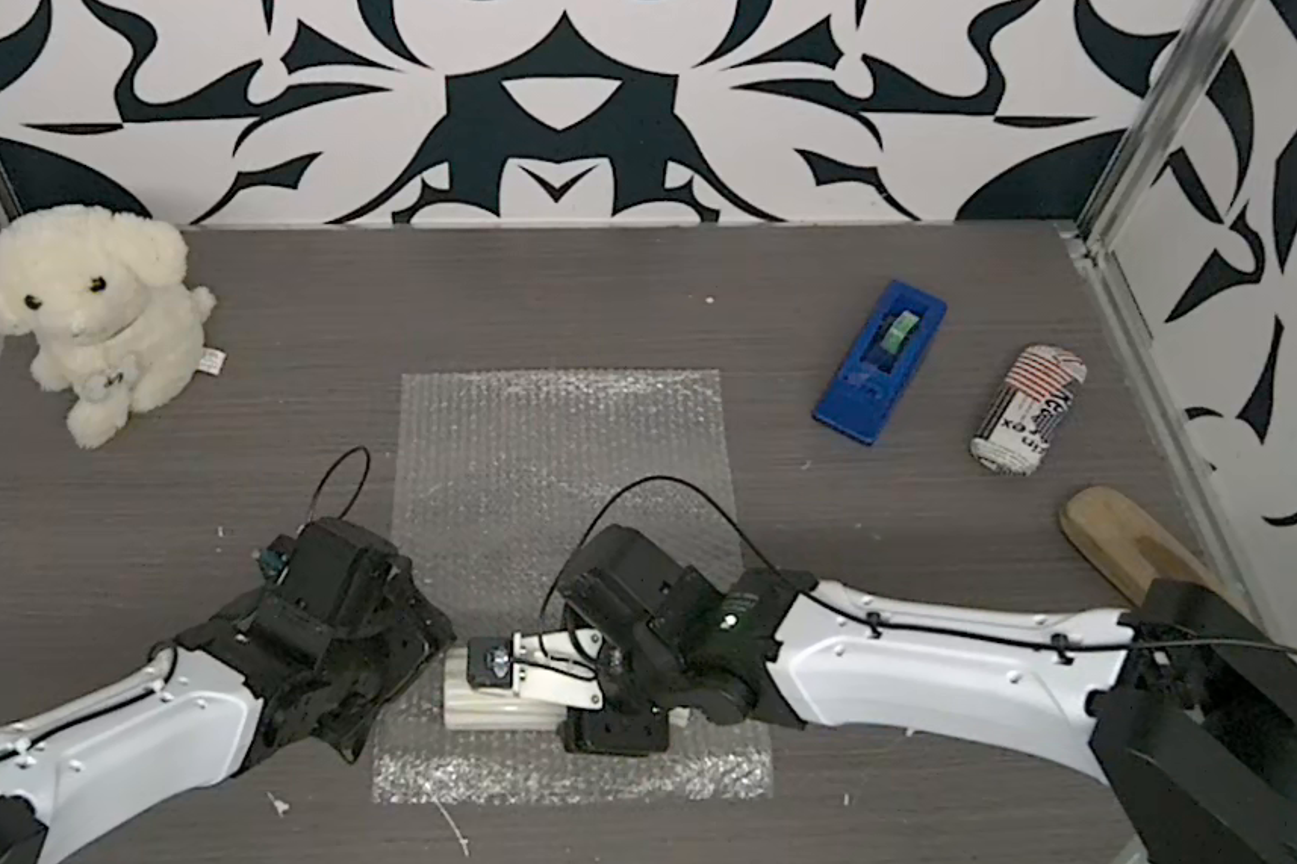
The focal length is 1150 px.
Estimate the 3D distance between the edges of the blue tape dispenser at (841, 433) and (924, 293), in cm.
15.8
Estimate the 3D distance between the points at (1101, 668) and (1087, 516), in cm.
54.8
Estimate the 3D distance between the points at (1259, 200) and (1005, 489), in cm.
34.4
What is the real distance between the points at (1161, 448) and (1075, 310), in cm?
19.5
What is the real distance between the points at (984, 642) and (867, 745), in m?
0.390
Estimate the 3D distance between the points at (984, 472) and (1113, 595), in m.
0.141
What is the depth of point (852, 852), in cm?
84.9
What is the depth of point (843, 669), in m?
0.579
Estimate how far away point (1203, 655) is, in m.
0.500
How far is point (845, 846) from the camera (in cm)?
85.0
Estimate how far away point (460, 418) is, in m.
1.073
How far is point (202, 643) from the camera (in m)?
0.651
